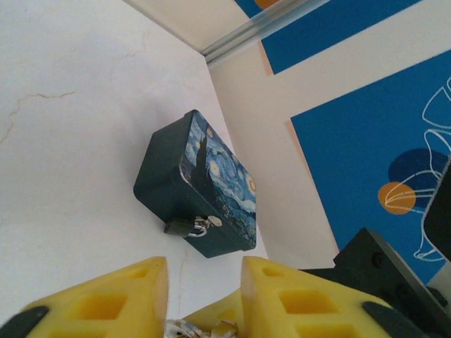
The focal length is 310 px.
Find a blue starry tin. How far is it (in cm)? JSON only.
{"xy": [218, 175], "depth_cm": 40.8}
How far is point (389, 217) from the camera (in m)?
0.590
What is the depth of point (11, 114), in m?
0.275
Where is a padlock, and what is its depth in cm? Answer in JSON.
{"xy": [197, 227], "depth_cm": 38.2}
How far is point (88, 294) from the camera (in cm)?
7.0
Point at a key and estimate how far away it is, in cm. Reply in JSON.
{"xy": [184, 333], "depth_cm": 9.0}
